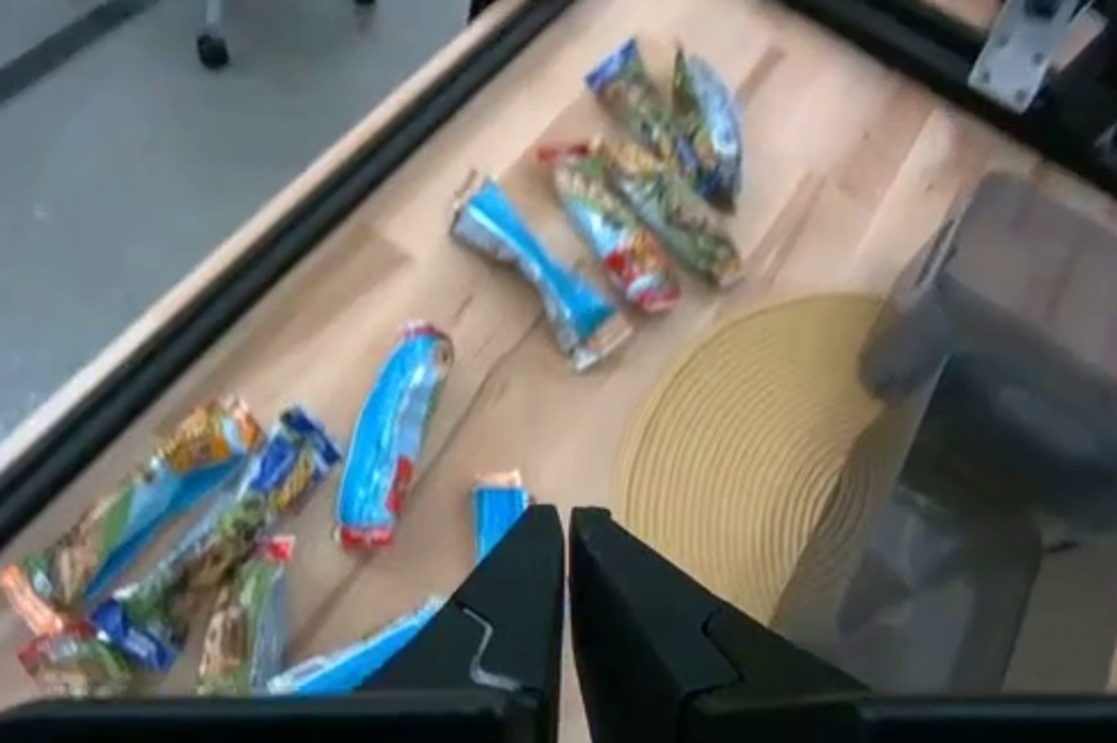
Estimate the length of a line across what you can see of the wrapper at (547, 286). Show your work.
Actual size ≈ 12.8 cm
Endpoints: (463, 193), (608, 353)
Size in the image = √((608 - 463)² + (353 - 193)²) = 216 px
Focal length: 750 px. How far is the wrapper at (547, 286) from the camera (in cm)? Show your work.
Depth = focal length × actual size / size in the image = 750 × 12.8 / 216 = 44.4 cm
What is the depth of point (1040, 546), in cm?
42.8
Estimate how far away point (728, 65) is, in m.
0.560
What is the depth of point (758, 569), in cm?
39.8
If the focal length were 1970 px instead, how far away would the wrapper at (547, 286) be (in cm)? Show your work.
Depth = focal length × actual size / size in the image = 1970 × 12.8 / 216 = 116.7 cm
